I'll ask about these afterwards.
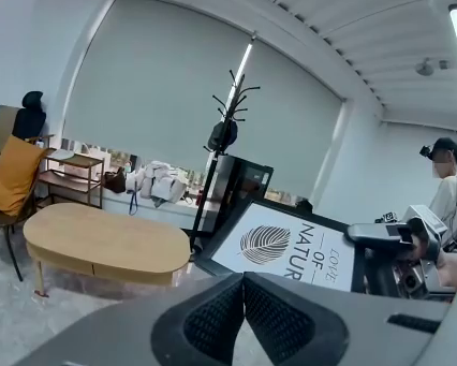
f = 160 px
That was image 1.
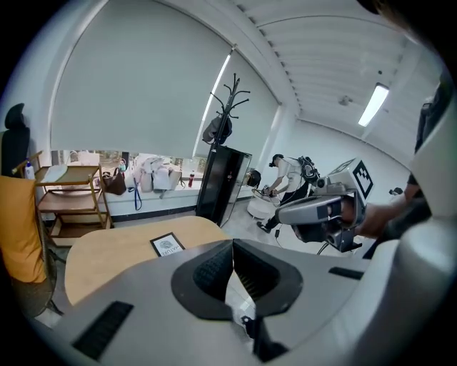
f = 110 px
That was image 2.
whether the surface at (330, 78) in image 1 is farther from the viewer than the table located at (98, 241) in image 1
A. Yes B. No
A

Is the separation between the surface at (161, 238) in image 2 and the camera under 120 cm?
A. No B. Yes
B

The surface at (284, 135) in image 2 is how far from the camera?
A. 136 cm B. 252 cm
B

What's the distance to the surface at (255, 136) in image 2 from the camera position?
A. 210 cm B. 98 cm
A

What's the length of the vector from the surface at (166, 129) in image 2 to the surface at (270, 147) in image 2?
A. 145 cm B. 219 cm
B

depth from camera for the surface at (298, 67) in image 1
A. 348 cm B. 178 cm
B

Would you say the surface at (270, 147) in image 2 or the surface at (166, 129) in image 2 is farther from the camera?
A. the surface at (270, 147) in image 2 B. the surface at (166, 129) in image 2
A

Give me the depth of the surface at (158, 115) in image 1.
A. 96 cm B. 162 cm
B

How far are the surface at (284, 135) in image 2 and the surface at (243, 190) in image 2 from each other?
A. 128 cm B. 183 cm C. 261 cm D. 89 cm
B

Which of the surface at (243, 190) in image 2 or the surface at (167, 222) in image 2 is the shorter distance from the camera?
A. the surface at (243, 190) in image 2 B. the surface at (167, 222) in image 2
B

